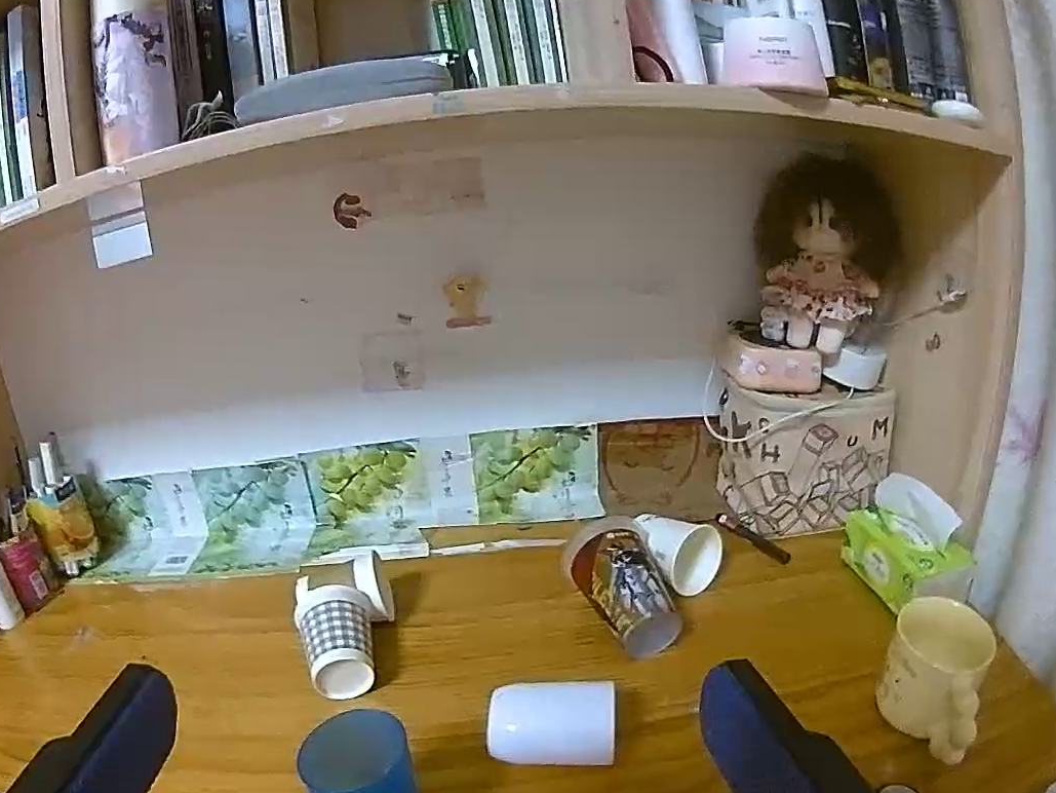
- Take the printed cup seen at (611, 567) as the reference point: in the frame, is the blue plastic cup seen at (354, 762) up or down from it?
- Down
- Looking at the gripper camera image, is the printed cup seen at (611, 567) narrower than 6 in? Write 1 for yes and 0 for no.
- 1
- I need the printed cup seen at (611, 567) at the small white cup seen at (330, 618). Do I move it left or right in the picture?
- Left
